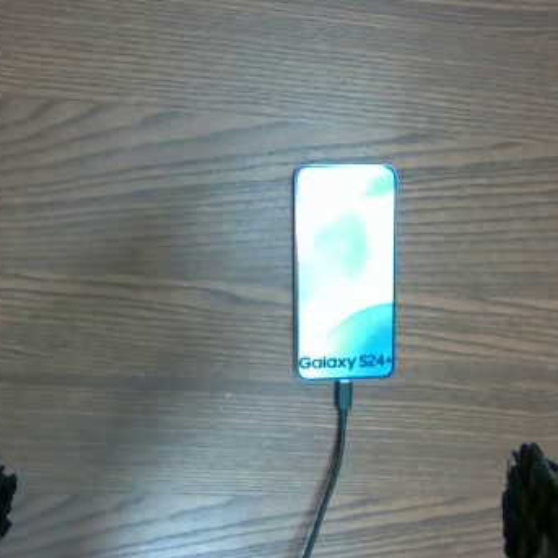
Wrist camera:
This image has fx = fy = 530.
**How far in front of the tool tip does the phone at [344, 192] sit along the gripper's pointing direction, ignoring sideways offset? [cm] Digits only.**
30.7

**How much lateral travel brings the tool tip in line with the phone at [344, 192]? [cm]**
right: 5.8

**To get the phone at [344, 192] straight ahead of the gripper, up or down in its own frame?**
down

